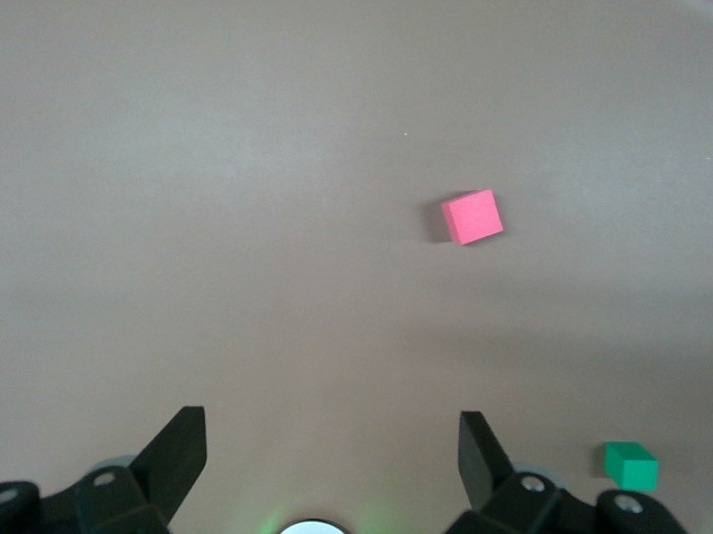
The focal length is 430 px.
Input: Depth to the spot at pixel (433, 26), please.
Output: 59.6 cm.
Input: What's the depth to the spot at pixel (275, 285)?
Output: 65.9 cm.
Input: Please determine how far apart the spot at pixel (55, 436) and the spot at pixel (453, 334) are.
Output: 67.2 cm.
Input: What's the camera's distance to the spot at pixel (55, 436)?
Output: 70.5 cm.
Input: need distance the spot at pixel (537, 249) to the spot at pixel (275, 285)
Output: 39.6 cm.
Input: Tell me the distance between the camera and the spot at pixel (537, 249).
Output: 63.9 cm.
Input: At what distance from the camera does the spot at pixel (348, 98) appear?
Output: 61.4 cm.
